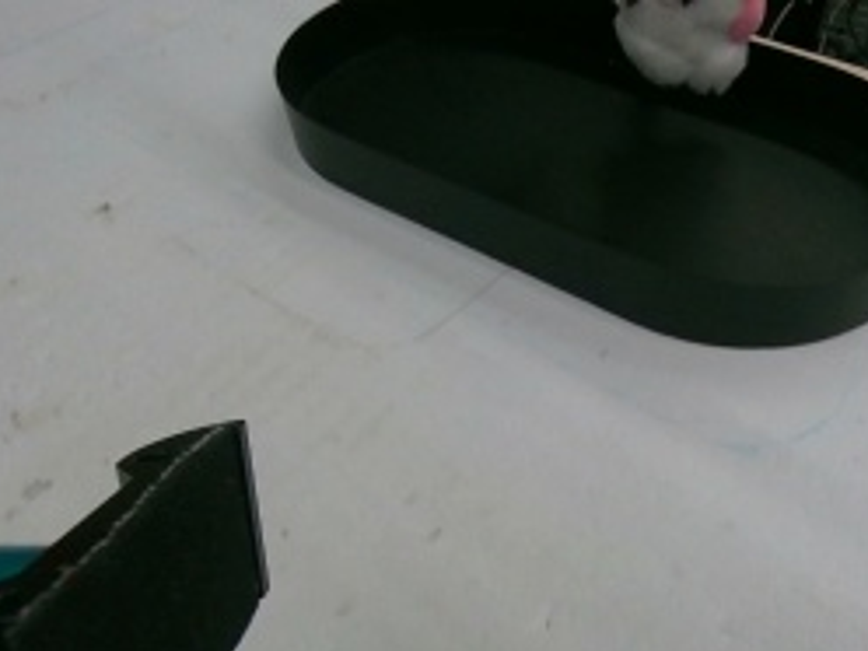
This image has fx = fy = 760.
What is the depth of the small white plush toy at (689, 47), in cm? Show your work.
Physical span ≈ 5.0 cm
Endpoints: (621, 47), (747, 47)
Span in pixels = 747 - 621 = 126 px
Distance from the camera = focal length * physical span / span in pixels = 760 * 5.0 / 126 = 30.2 cm
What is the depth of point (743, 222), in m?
0.30
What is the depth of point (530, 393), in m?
0.25
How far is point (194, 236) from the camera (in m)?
0.31
